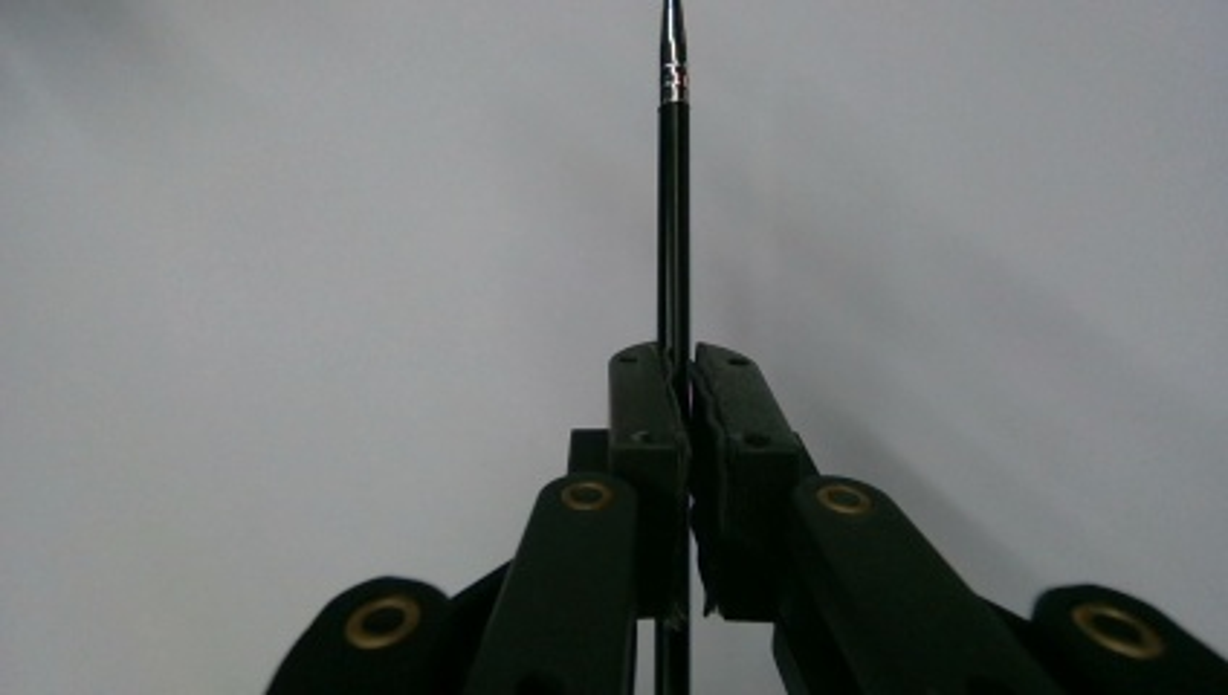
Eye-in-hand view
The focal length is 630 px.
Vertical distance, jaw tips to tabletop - 52 millimeters
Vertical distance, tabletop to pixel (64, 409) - 0 millimeters
